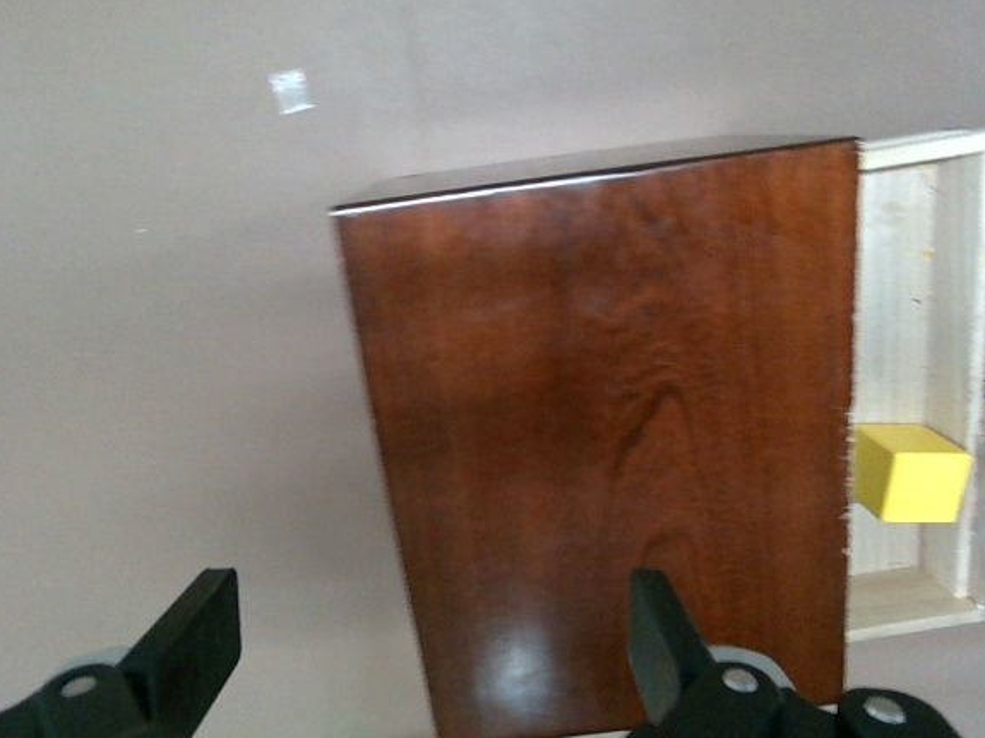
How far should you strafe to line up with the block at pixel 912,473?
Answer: 27.9 centimetres to the right
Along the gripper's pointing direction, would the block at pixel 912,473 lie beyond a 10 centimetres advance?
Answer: yes
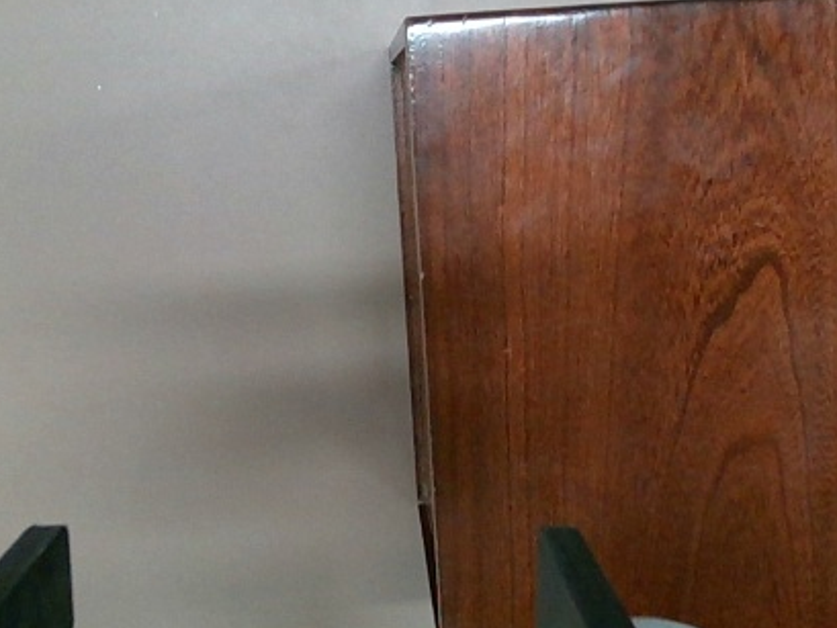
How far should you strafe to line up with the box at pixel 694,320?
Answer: 16.6 centimetres to the right
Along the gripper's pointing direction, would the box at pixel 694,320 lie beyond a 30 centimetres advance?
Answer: no
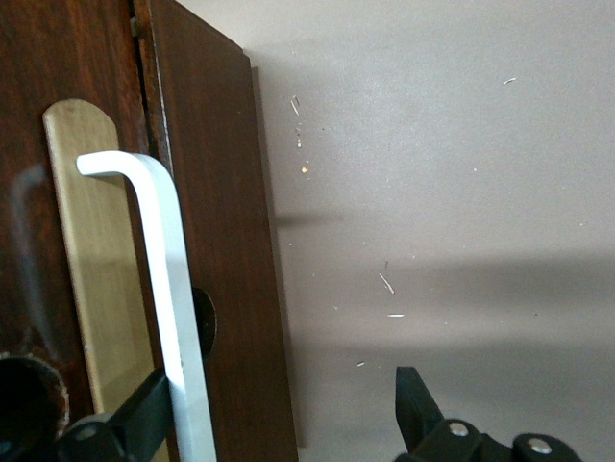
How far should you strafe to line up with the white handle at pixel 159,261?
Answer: 4.3 centimetres to the left
